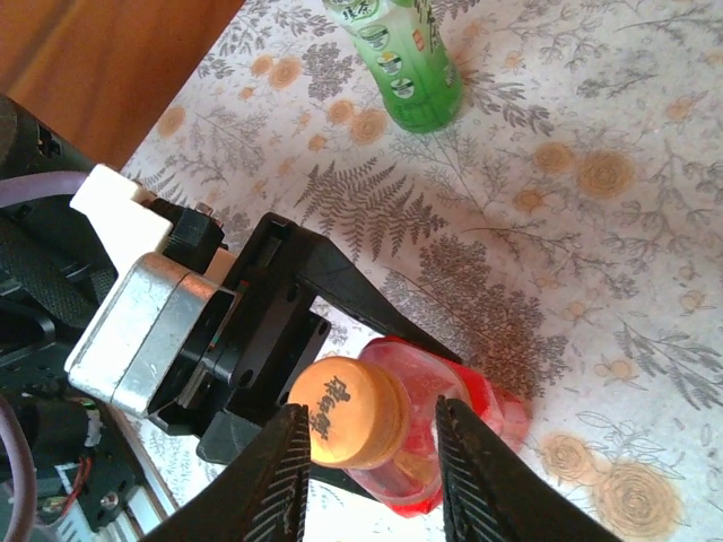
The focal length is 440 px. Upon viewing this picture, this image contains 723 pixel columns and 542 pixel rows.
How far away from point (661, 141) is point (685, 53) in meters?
0.074

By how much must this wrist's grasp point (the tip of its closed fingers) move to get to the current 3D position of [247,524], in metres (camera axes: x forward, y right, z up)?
(-0.041, -0.016, 0.001)

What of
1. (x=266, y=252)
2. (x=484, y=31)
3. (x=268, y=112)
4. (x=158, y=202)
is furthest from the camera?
(x=268, y=112)

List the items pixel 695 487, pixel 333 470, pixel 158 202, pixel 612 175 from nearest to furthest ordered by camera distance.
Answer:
pixel 158 202 < pixel 333 470 < pixel 695 487 < pixel 612 175

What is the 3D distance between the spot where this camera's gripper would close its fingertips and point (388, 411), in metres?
0.023

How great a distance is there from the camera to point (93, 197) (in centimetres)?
12.9

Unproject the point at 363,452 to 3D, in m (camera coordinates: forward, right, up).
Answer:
(0.114, 0.000, -0.046)

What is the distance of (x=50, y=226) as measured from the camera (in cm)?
17.0

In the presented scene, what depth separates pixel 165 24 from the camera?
587mm

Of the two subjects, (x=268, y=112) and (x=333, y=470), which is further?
(x=268, y=112)

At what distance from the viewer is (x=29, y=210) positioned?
162mm

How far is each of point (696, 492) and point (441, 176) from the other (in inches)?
10.90

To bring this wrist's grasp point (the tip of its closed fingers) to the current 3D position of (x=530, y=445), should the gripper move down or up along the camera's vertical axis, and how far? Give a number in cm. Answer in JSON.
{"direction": "down", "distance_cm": 8.2}

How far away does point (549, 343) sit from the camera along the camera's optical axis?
30.7cm

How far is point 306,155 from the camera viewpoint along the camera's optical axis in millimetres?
452

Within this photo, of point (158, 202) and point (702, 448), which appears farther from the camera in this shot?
point (702, 448)

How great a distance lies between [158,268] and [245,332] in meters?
0.061

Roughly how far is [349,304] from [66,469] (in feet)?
1.435

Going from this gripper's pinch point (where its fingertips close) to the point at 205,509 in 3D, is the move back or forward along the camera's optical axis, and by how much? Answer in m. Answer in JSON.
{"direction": "back", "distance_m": 0.041}

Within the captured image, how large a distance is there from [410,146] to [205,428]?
1.002 feet

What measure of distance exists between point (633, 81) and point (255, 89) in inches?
15.18

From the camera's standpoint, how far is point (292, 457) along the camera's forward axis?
0.079 meters

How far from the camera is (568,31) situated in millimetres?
370

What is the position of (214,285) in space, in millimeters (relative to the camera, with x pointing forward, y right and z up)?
(122, -41, -3)

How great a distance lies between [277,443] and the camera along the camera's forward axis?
0.072 m

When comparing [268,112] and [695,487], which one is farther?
[268,112]

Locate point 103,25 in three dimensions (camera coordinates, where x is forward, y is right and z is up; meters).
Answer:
(0.539, -0.322, 0.310)
